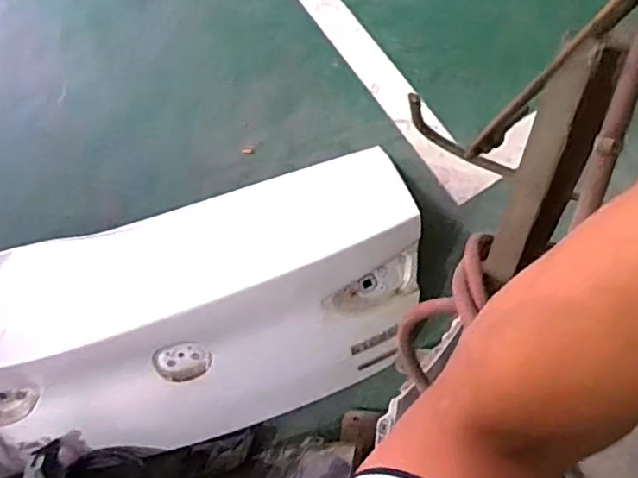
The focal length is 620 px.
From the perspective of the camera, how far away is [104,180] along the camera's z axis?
174.4 centimetres

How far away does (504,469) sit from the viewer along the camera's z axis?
27.0cm

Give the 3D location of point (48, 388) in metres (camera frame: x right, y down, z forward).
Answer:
(-0.571, 0.316, 1.341)

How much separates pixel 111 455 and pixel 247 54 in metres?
1.11

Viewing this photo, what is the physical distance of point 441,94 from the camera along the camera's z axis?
173.6 cm

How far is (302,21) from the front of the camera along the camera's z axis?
5.917ft

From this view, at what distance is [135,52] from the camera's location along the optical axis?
6.048 feet

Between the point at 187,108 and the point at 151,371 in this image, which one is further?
the point at 187,108

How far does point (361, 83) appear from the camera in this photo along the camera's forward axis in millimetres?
1779

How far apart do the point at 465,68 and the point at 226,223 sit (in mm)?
761

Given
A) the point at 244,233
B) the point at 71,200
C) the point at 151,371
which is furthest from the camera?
the point at 71,200

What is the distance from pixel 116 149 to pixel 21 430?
77.4cm

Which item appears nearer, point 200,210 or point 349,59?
point 200,210

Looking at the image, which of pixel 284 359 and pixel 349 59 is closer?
pixel 284 359

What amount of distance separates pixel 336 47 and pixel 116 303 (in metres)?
0.93

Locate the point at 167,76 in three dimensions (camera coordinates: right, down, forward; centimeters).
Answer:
(-42.5, -45.8, 177.4)

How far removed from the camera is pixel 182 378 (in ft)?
4.48

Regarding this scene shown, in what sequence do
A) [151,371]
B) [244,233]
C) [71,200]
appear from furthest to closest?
[71,200]
[244,233]
[151,371]

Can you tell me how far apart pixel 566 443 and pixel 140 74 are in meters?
1.76

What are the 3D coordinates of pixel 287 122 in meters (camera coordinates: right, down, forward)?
(-0.090, -0.339, 1.813)

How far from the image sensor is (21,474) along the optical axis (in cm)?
138.5

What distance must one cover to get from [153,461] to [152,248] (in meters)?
0.48

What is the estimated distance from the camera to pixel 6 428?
54.40 inches
